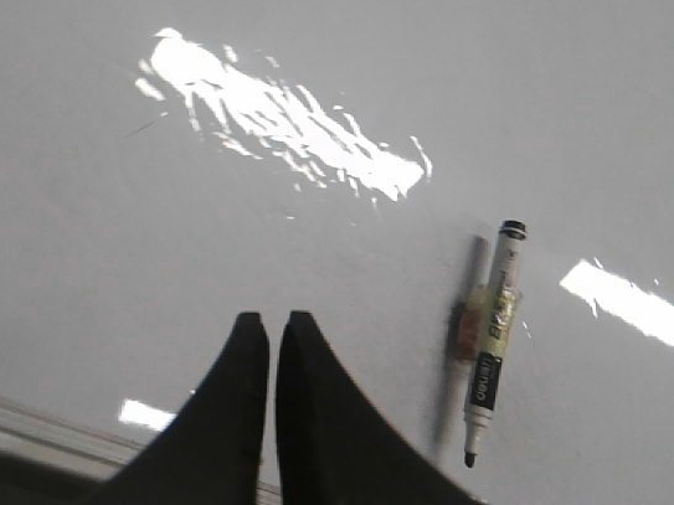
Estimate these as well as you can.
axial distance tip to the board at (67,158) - 160 mm
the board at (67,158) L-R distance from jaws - left: 90 mm
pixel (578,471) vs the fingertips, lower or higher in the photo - lower
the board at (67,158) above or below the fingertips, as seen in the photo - above
